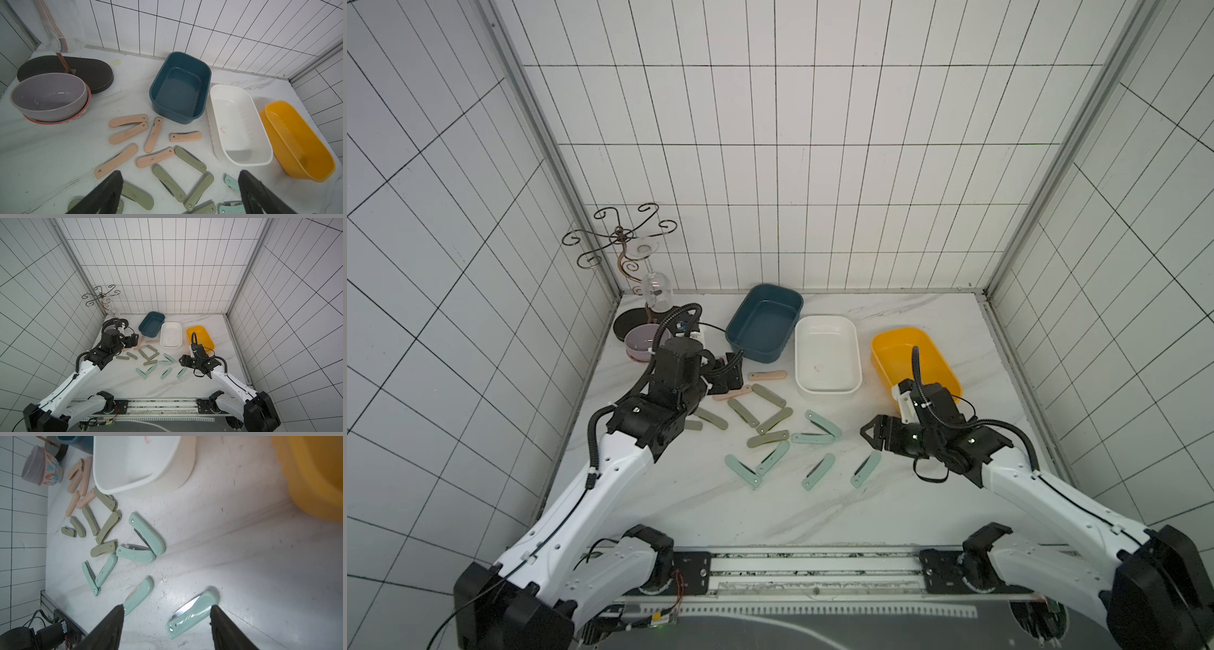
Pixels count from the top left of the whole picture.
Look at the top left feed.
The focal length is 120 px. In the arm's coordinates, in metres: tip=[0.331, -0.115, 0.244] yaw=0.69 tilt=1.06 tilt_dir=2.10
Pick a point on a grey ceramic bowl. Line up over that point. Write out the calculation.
Grey ceramic bowl: at (48, 96)
Going straight down, the gripper lands at: (150, 184)
Gap right in the picture: about -0.254 m
Gap up in the picture: about 0.159 m
Picture right, in the arm's axes = (cos(yaw), sin(yaw)) = (cos(0.69), sin(0.69)) = (0.771, 0.637)
Picture up, in the arm's axes = (-sin(yaw), cos(yaw)) = (-0.637, 0.771)
Move = gap right * picture right + gap up * picture up = -0.254 * (0.771, 0.637) + 0.159 * (-0.637, 0.771) = (-0.297, -0.039) m
Goal = tip + move = (0.331, -0.115) + (-0.297, -0.039) = (0.034, -0.154) m
Distance to move = sqrt((-0.297)^2 + (-0.039)^2) = 0.300 m
Lined up before moving (within 0.02 m)? 0.300 >= 0.02, so no
